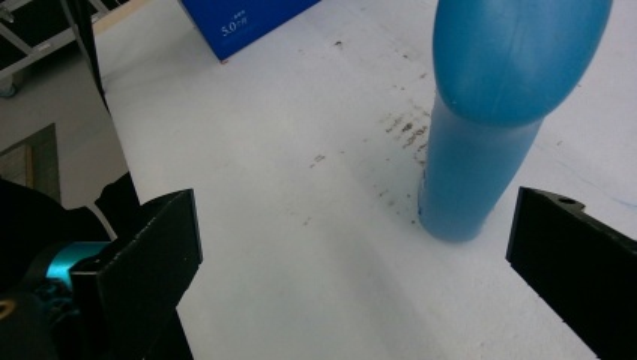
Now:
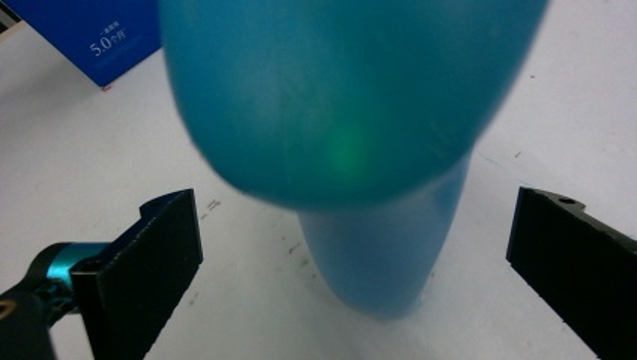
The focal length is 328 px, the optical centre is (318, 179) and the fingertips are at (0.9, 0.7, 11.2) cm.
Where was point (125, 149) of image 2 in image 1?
[245, 110]
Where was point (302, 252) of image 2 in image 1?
[390, 196]
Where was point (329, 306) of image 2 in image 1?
[406, 232]
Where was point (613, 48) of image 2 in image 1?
out of view
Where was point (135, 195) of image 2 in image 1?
[256, 146]
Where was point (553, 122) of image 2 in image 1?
[591, 121]
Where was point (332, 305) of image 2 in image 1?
[409, 231]
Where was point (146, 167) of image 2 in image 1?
[263, 125]
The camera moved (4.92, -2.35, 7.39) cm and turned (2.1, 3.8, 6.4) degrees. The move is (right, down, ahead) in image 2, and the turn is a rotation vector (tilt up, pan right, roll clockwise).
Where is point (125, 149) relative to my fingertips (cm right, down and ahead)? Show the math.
Match in image 1: (245, 110)
Lens distortion: small
Without the rotation = (245, 110) rotated by (-2.1, -3.8, -6.4) degrees = (216, 131)
Disparity in x = 216 − 125 = 91 px
Pixels from centre = 216 − 318 = -102 px
Depth = (focal length × move right − pixels from centre × move ahead) / disparity = (328 × 4.92 − (-102) × 7.39) / 91 = (1613.76 − (-753.78)) / 91 = 2367.54 / 91 = 26.0 cm
Right of the camera ≈ -15.5 cm
Down from the camera ≈ -2.4 cm
Offset = (right, down, depth) − fingertips = (-15.5, -2.4, 26.0) − (0.9, 0.7, 11.2) = (-16.4, -3.1, 14.8) cm
Is that point where the fingertips would close? no
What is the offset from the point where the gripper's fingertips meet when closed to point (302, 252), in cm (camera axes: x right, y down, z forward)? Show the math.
Match in image 1: (390, 196)
Lens distortion: small
Without the rotation = (390, 196) rotated by (-2.1, -3.8, -6.4) degrees = (370, 201)
Disparity in x = 370 − 302 = 68 px
Pixels from centre = 370 − 318 = 52 px
Depth = (focal length × move right − pixels from centre × move ahead) / disparity = (328 × 4.92 − 52 × 7.39) / 68 = (1613.76 − 384.28) / 68 = 1229.48 / 68 = 18.1 cm
Right of the camera = (x − centre x) × depth / focal length = (302 − 318) × 18.1 / 328 = -0.9 cm
Down from the camera = (y − centre y) × depth / focal length = (252 − 179) × 18.1 / 328 = 4.0 cm
Offset = (right, down, depth) − fingertips = (-0.9, 4.0, 18.1) − (0.9, 0.7, 11.2) = (-1.8, 3.3, 6.9) cm
Is that point where the fingertips would close? no
